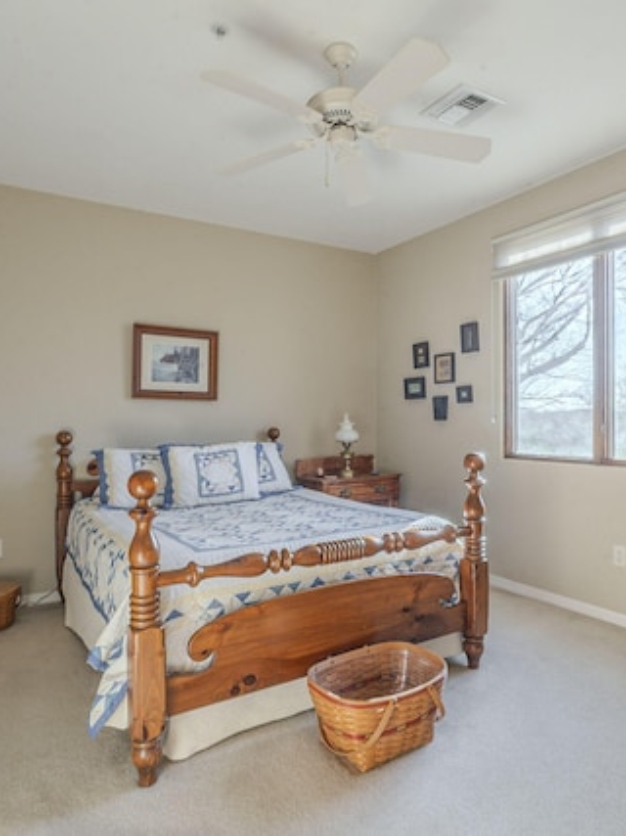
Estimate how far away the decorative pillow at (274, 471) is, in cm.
384.6
